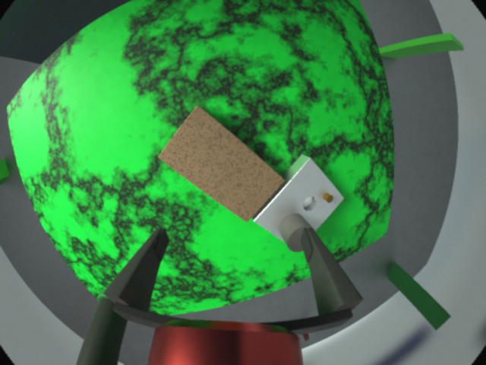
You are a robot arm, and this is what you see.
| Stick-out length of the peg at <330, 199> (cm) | 1.0 |
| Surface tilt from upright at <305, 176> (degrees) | 90 |
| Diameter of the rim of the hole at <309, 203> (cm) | 2.2 |
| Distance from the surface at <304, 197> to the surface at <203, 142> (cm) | 14.7 |
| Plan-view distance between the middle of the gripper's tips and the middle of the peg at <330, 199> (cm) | 14.1 |
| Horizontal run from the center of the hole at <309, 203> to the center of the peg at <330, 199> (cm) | 2.8 |
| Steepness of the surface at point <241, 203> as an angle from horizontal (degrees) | 0 |
